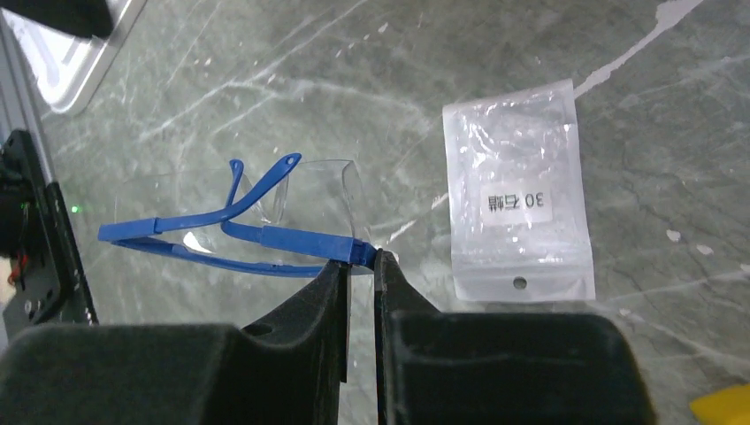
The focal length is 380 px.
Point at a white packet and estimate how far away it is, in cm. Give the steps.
Position in the image: (522, 258)
Opposite edges: (503, 95), (527, 302)
Span in the image = √((527 - 503)² + (302 - 95)²) = 208 px
True span ≈ 9.6 cm
Depth = focal length · true span / span in the image = 380 · 9.6 / 208 = 17.5 cm
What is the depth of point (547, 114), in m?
0.173
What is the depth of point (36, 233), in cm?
35.1
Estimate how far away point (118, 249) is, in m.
0.312
